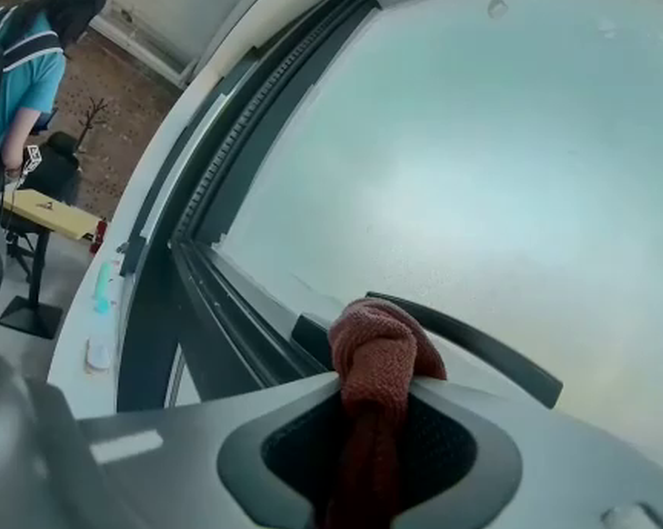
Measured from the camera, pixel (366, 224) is 22.1 cm away.
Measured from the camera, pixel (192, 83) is 223.5 cm away.
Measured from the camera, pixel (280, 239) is 31.2 cm away.
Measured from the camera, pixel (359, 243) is 21.8 cm away.
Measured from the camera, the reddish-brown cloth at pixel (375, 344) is 9.1 cm away.
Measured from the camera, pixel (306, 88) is 43.6 cm away.
